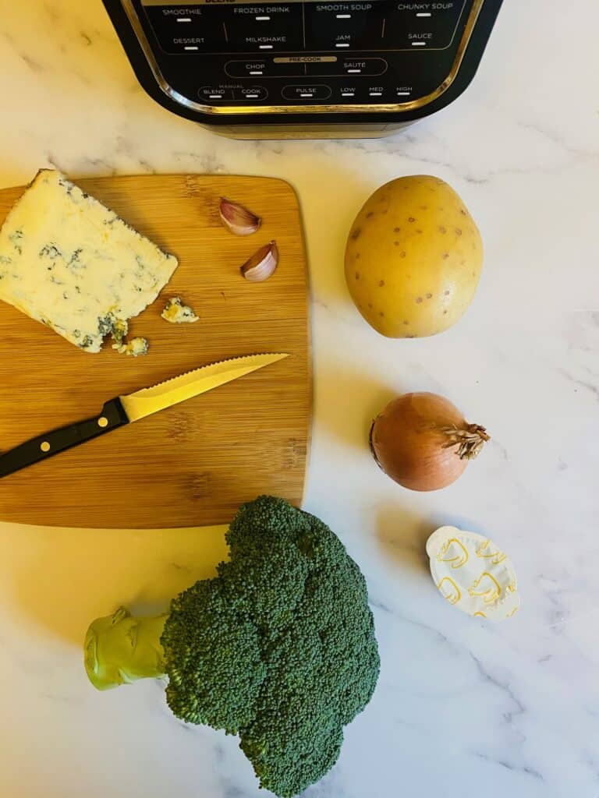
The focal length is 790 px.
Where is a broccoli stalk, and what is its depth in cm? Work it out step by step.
Location: (124, 650)
Edges: (86, 667), (163, 630)
Apparent size = √((163 - 86)² + (667 - 630)²) = 85 px
True size ≈ 5.9 cm
Distance from the camera = focal length · true size / apparent size = 790 · 5.9 / 85 = 54.8 cm
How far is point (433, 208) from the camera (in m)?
0.472
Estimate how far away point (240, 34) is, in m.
0.426
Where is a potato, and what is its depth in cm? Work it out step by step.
Location: (413, 258)
Edges: (405, 337), (422, 174)
Apparent size = √((422 - 405)² + (337 - 174)²) = 164 px
True size ≈ 9.9 cm
Distance from the camera = focal length · true size / apparent size = 790 · 9.9 / 164 = 47.7 cm
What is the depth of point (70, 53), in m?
0.523
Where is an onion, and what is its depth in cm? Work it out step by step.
Location: (424, 441)
Edges: (370, 435), (481, 447)
Apparent size = √((481 - 370)² + (447 - 435)²) = 112 px
True size ≈ 7.3 cm
Distance from the camera = focal length · true size / apparent size = 790 · 7.3 / 112 = 51.5 cm
